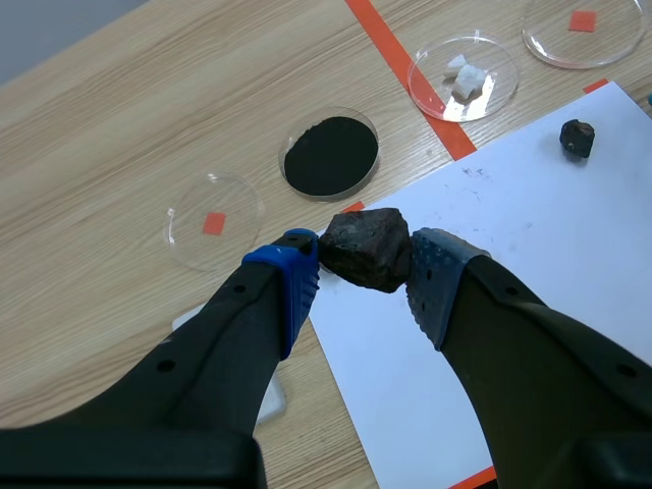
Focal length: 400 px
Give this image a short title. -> Gripper Holding a Dark Rock
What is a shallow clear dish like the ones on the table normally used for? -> It is used to hold small samples or materials.
Find the depth of the spot at pixel (77, 393). Report lengths in inches. -> 13.3
The mineral at (367, 248) farther than the spot at pixel (498, 397) by, in inches? -> 1.4
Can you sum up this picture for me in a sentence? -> A black gripper with blue fingertips holds a dark rock above a wooden table with a white sheet, round clear dishes and strips of orange tape.
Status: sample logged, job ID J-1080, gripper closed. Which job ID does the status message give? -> J-1080
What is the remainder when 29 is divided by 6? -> 5
